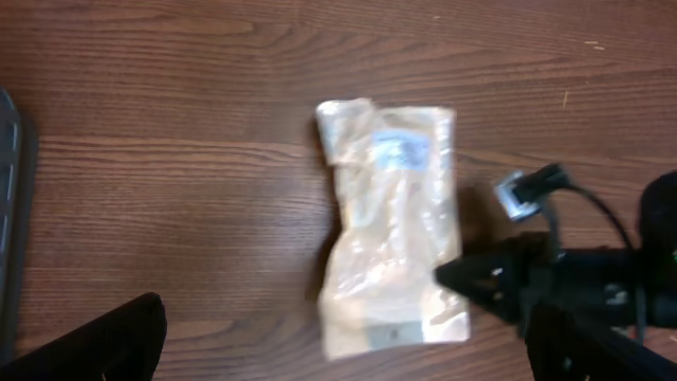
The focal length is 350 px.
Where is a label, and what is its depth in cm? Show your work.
Position in the image: (400, 146)
Edge pixels: (375, 148), (429, 151)
Apparent size = sqrt((429 - 375)^2 + (151 - 148)^2) = 54 px
True size: about 5.4 cm
Distance from the camera = focal length * true size / apparent size = 350 * 5.4 / 54 = 35.0 cm
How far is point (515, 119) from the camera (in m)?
0.39
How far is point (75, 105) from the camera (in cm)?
30.2
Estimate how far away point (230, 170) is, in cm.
32.1
